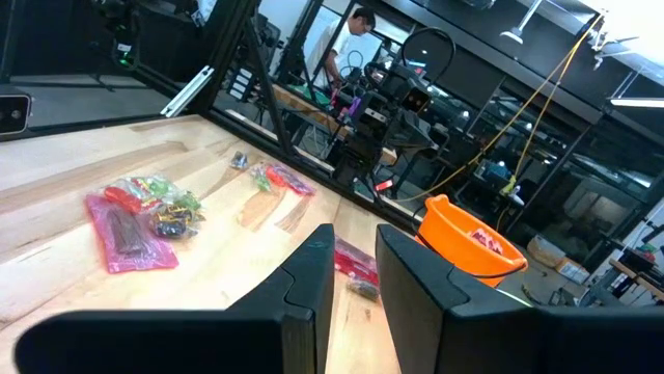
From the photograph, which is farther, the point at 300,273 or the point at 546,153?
the point at 546,153

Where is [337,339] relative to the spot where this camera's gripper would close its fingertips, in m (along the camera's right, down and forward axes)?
(-0.003, 0.140, 0.241)

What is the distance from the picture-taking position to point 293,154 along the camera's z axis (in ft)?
2.564

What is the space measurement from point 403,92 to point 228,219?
37.9 cm

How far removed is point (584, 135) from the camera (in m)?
3.654

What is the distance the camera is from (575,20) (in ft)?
10.992

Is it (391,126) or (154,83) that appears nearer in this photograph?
(391,126)

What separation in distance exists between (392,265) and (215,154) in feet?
1.891

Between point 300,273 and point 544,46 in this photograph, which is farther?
point 544,46

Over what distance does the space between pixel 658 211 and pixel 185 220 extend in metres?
4.878

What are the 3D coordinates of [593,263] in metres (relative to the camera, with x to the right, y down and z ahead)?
(3.082, 0.892, 3.902)

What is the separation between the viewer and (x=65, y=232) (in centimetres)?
29.5

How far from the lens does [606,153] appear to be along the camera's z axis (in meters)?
3.670

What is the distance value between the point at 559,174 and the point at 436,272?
450.4 cm

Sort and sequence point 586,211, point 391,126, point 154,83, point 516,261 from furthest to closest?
1. point 586,211
2. point 154,83
3. point 391,126
4. point 516,261

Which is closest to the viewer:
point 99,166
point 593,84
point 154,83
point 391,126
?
point 99,166

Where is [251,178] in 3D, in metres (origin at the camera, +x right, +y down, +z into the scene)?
(-0.139, -0.015, 0.598)

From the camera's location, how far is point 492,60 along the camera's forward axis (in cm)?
351.8

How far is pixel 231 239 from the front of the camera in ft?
1.342

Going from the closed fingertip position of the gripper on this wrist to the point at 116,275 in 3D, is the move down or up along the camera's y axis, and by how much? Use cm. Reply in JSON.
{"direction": "down", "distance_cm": 5.7}

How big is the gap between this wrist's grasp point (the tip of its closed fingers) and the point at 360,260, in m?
0.433

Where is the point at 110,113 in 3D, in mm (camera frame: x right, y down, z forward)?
(-358, -119, 545)

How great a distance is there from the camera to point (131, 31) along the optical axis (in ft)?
2.495

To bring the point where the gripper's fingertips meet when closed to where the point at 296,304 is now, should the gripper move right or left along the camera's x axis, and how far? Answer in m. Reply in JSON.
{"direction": "left", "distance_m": 0.016}

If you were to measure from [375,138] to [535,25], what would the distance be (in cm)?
371.0

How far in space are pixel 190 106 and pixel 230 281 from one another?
1.771ft

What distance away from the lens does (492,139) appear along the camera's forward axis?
3687mm
